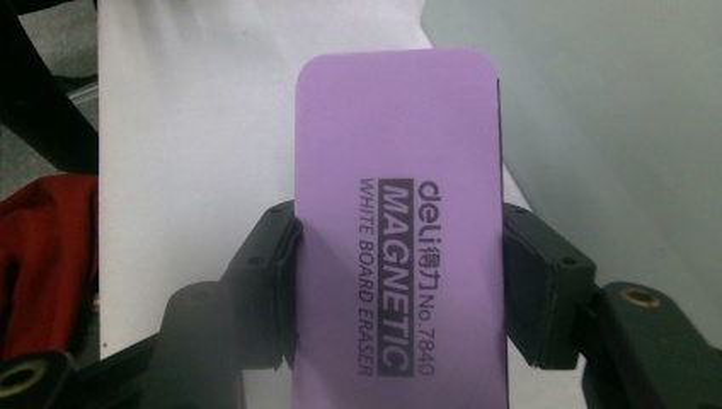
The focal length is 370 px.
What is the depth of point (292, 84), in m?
0.202
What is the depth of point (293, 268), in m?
0.085
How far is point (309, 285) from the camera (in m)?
0.089
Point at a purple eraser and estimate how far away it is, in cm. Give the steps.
Pixel: (399, 273)
Endpoints: (305, 229), (501, 229)
Size in the image = 501 - 305 = 196 px
Real size ≈ 4.6 cm
Depth = focal length * real size / size in the image = 370 * 4.6 / 196 = 8.7 cm
